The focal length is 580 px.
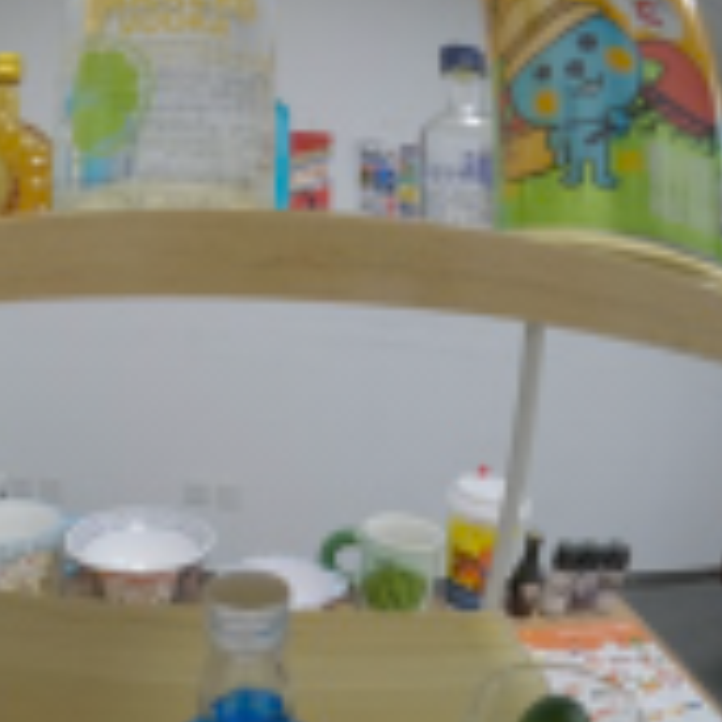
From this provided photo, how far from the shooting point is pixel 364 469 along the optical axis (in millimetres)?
2021

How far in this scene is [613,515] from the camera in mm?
2247

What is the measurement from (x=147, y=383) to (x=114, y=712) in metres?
1.79

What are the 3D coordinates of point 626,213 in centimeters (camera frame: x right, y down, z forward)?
(4.5, -2.6, 8.6)

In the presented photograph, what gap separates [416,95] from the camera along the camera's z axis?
75.54 inches

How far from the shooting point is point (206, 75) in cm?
7.8

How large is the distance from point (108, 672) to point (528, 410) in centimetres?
23.9

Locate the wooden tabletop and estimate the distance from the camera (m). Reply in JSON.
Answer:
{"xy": [88, 672], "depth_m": 0.200}

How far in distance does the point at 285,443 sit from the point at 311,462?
118 millimetres

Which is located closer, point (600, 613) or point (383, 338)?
point (600, 613)

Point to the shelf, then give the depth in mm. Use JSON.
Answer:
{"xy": [219, 259], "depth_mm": 67}

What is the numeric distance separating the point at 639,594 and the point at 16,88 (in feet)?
9.03

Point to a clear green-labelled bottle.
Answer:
[173, 49]

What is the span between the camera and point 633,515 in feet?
7.46

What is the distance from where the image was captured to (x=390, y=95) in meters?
1.90

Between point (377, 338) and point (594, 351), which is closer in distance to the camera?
point (377, 338)

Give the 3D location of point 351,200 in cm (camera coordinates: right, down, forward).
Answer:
(-1.4, -55.1, 191.2)

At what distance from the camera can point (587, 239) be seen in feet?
0.30

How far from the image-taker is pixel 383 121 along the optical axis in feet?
6.26

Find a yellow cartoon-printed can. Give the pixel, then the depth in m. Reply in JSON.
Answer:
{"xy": [600, 62], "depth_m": 0.083}

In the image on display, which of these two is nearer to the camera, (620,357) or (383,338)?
(383,338)
